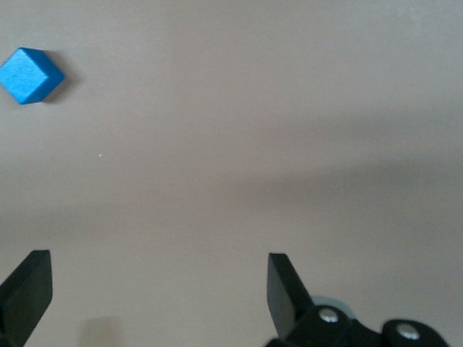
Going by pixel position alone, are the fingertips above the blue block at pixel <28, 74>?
No.
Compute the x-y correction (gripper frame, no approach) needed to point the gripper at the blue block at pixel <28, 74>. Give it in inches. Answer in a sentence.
Shift 6.7 in left and 3.6 in up.
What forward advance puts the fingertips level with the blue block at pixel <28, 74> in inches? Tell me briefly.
Roughly 10.7 in ahead of the tips.
